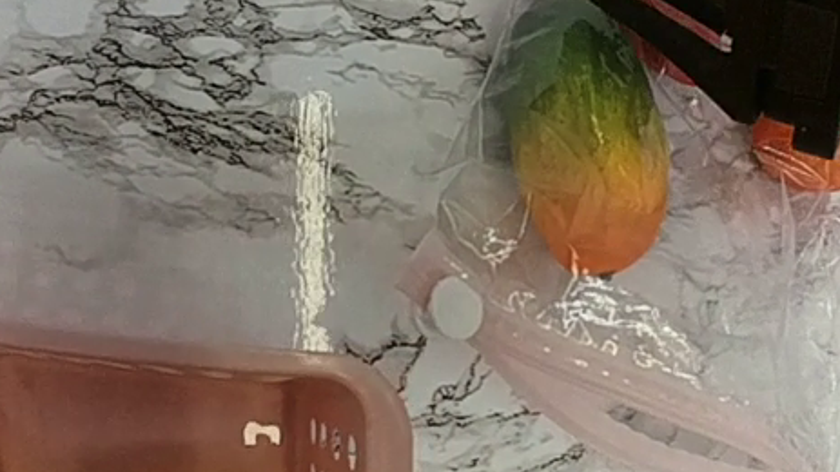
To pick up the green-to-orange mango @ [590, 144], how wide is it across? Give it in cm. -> 5.7 cm, roughly.
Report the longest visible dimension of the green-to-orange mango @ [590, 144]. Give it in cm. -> Maybe 10.8 cm.
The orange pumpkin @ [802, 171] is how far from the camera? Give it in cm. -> The depth is 29.3 cm.
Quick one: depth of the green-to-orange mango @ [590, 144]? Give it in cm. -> The camera is 21.1 cm from the green-to-orange mango @ [590, 144].
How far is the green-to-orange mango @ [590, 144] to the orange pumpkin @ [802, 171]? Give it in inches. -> Roughly 6.2 in in a straight line.
